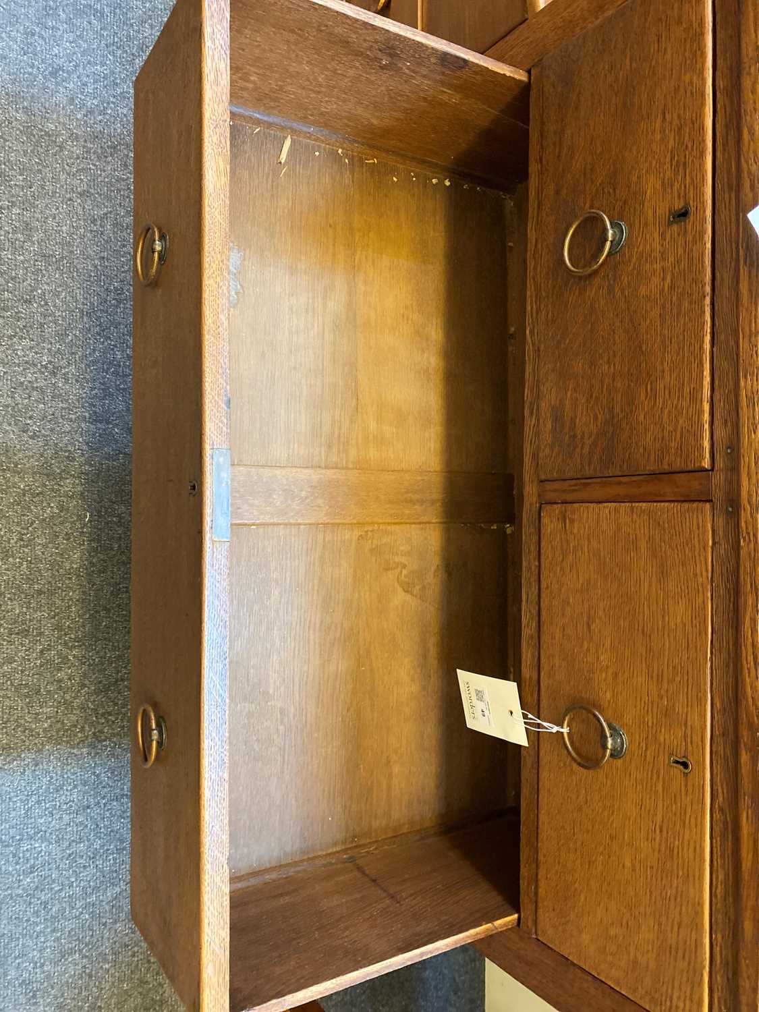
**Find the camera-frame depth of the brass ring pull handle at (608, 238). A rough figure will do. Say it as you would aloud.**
eighty-one centimetres

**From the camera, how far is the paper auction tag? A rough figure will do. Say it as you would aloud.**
ninety-three centimetres

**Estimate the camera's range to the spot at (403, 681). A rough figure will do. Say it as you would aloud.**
one hundred three centimetres

